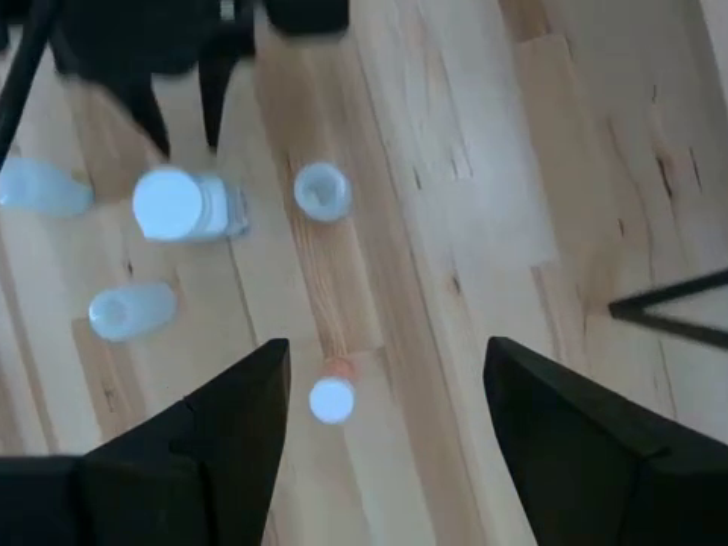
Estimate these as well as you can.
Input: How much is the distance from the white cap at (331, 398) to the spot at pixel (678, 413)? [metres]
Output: Estimated: 0.245 m.
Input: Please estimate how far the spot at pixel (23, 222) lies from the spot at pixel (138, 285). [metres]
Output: Straight line: 0.114 m.
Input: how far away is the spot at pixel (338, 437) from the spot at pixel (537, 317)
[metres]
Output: 0.164 m
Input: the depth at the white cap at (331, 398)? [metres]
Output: Approximately 0.289 m.
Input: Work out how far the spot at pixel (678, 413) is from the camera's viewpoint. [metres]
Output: Around 0.348 m.
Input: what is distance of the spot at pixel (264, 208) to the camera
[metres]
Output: The depth is 0.348 m.
